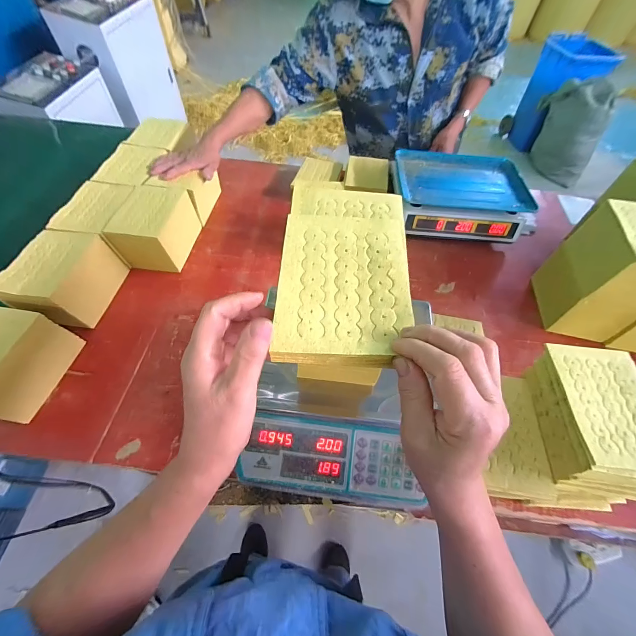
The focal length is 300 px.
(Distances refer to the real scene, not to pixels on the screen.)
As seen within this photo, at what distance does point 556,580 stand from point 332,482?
1.320 meters

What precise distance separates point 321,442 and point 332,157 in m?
2.559

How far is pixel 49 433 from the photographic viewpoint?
1.635 ft

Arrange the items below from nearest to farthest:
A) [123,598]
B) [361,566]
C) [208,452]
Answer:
1. [208,452]
2. [123,598]
3. [361,566]

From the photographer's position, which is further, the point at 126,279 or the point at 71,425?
the point at 126,279

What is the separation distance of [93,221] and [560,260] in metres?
0.990

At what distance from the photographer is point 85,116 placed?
160.1 cm

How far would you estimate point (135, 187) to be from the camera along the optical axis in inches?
26.60

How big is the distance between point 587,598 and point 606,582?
96 millimetres

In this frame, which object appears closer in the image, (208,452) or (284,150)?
(208,452)

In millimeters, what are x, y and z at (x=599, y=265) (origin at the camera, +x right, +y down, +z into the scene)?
(504, -94, 531)

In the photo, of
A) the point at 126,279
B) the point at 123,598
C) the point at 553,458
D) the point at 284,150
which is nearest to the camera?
the point at 123,598

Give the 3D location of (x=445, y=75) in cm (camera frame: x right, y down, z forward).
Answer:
(35.0, -66.4, 81.2)

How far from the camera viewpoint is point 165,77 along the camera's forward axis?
2152mm

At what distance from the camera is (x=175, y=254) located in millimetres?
670

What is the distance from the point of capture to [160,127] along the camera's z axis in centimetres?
82.6

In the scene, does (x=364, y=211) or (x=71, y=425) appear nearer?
(x=364, y=211)

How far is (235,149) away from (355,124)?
188.1 cm

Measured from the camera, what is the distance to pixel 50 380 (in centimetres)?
51.6

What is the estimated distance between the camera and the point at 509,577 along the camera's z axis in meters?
0.247

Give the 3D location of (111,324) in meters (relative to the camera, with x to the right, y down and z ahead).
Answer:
(-0.428, 0.014, 0.614)

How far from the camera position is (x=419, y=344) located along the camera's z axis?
0.709 feet

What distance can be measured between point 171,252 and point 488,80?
1.030 m
